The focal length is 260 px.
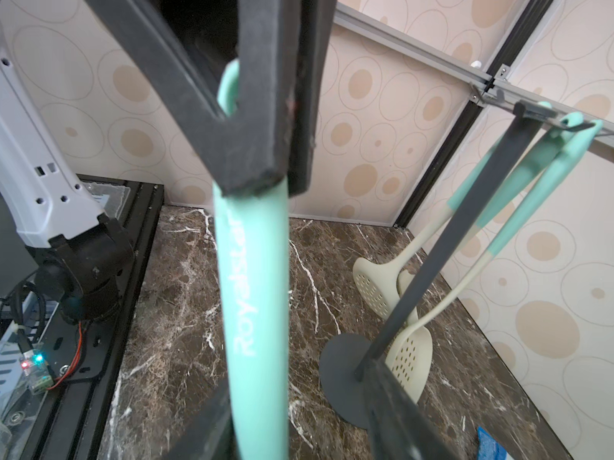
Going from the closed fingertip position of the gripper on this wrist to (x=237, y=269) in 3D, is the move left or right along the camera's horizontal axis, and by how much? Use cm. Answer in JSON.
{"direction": "left", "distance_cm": 1.7}

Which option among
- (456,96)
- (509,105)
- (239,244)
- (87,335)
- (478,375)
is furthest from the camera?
(456,96)

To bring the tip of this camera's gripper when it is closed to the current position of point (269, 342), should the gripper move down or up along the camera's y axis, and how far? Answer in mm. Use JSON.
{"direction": "up", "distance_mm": 25}

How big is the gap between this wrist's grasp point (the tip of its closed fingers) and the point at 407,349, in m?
0.277

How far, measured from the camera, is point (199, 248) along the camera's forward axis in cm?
51.8

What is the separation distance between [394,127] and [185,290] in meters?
0.604

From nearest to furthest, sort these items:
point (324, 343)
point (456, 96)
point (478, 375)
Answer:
point (324, 343)
point (478, 375)
point (456, 96)

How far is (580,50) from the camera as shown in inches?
19.46

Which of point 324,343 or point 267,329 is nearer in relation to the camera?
point 267,329

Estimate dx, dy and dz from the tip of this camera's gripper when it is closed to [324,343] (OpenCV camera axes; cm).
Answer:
(2.9, 13.7, 35.8)

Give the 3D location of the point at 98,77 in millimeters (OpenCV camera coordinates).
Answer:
(-376, -255, 462)

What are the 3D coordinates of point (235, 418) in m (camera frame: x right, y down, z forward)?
(-0.018, 0.046, 0.067)

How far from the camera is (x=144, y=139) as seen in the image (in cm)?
54.6

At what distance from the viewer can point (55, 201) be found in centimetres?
26.6

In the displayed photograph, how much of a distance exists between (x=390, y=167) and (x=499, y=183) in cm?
55.8

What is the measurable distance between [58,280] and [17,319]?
10.1 centimetres

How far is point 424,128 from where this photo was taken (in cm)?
69.4

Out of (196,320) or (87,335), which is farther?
(196,320)

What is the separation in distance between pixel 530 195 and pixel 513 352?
1.796 ft

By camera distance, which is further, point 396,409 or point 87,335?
point 87,335

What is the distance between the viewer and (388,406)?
0.238 feet

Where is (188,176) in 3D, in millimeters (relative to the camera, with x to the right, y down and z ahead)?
(-284, -119, 621)

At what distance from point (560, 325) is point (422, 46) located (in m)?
0.594

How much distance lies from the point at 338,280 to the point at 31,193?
48.8 centimetres

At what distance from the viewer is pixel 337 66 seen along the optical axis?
1.788 ft

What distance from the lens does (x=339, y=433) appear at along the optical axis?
362mm

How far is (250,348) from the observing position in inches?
2.45
